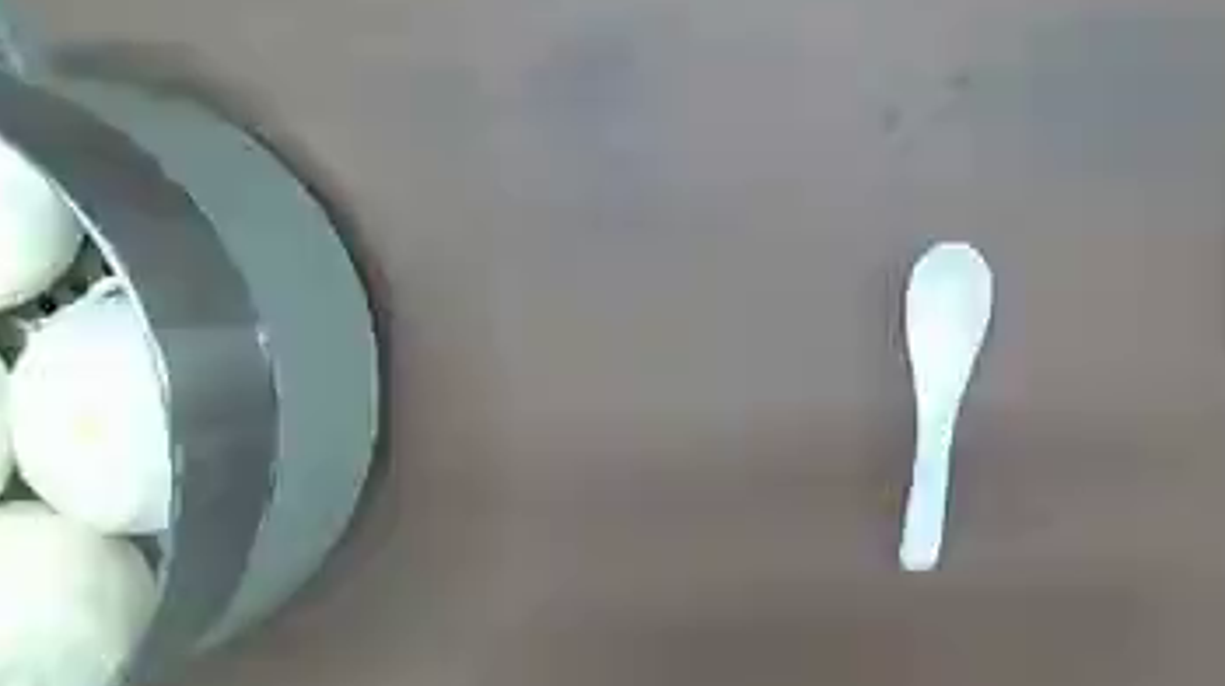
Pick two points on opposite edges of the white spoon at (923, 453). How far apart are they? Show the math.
Actual size ≈ 14.5 cm
Edge pixels: (904, 568), (958, 244)
Apparent size = √((958 − 904)² + (568 − 244)²) = 328 px
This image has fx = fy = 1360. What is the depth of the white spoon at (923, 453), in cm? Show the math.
Depth = focal length × actual size ÷ apparent size = 1360 × 14.5 ÷ 328 = 60.1 cm
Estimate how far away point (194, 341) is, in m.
0.417
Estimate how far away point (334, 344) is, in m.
0.530
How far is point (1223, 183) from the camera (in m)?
0.578
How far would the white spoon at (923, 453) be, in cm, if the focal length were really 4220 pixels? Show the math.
Depth = focal length × actual size ÷ apparent size = 4220 × 14.5 ÷ 328 = 186.6 cm
